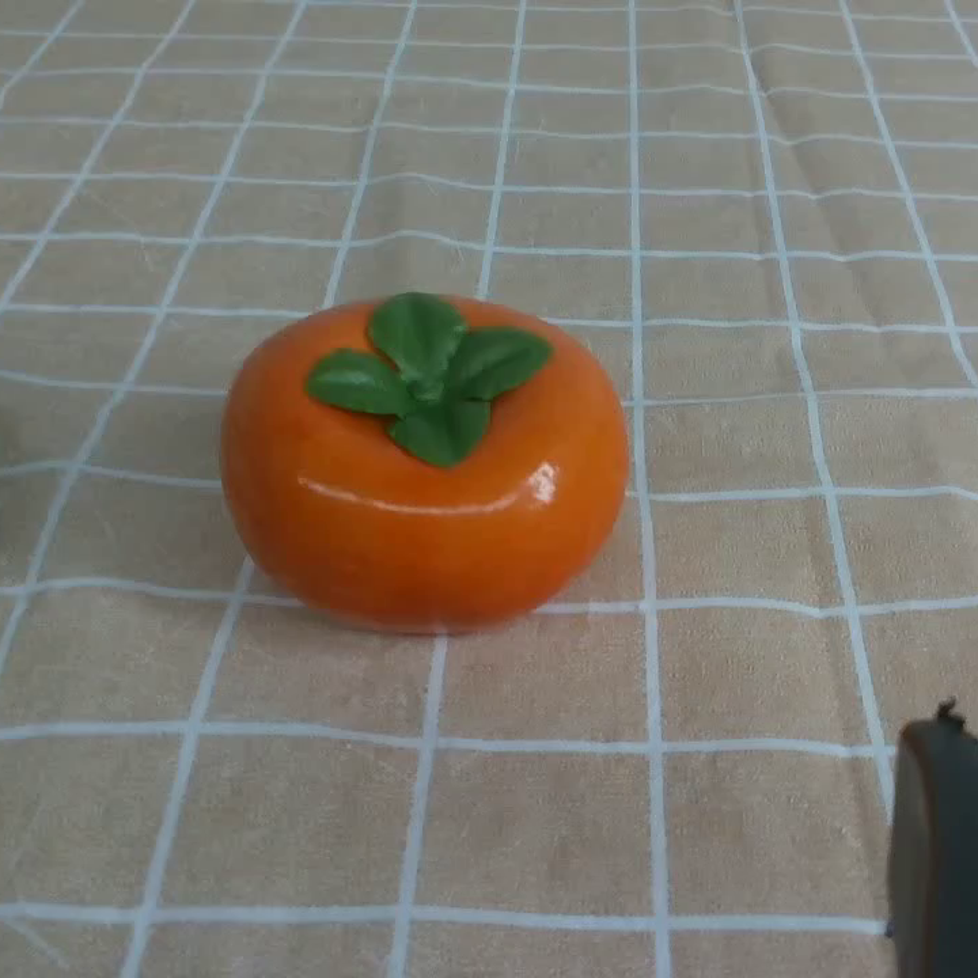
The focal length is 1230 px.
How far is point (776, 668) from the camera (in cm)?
27.5
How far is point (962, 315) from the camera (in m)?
0.38
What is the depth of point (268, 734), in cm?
26.0
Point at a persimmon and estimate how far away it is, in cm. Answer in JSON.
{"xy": [427, 477], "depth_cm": 24.5}
